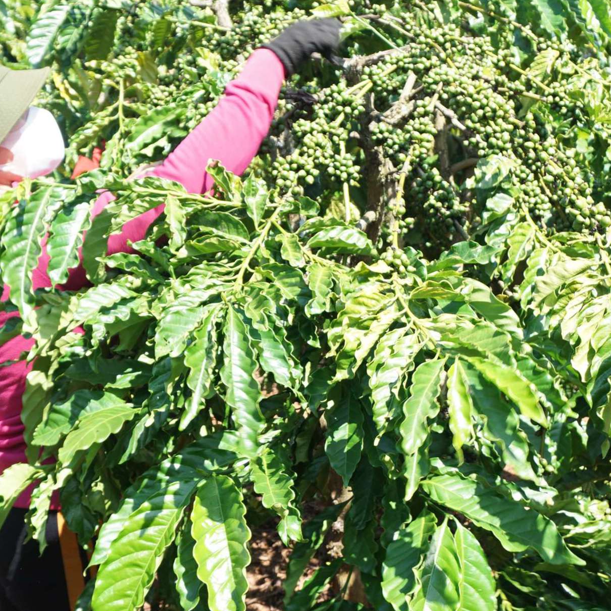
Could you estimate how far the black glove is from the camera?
1.74 m

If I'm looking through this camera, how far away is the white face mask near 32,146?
1.83 m

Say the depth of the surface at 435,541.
1.19 m

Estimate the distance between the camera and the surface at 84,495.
1.46 m

